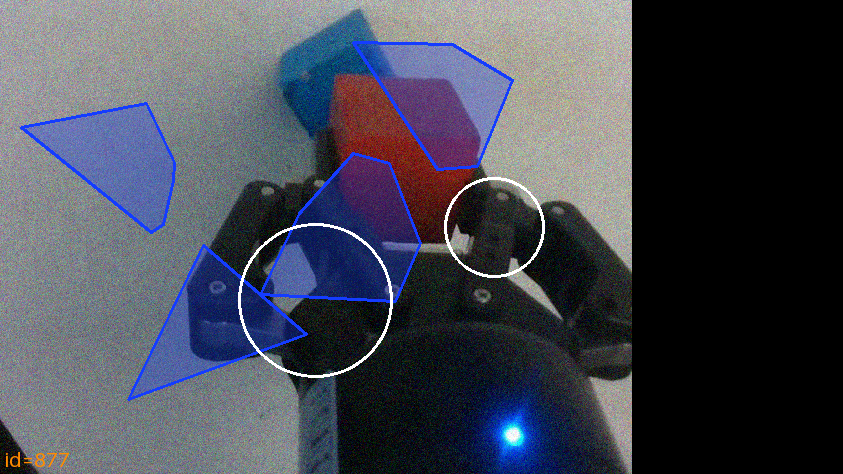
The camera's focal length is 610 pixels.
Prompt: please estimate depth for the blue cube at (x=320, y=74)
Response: around 0.308 m

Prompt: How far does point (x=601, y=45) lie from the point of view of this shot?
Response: around 0.348 m

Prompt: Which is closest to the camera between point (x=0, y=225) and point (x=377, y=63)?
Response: point (x=377, y=63)

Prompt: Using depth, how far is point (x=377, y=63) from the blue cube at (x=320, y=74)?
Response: around 0.029 m

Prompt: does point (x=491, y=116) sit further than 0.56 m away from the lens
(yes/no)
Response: no

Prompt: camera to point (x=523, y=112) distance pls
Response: around 0.371 m

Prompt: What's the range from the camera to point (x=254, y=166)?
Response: around 0.393 m

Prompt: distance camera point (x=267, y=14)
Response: around 0.339 m

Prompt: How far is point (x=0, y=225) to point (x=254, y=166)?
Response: around 0.180 m

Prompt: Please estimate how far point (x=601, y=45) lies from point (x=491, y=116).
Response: around 0.069 m

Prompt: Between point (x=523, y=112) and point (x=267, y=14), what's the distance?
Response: around 0.162 m

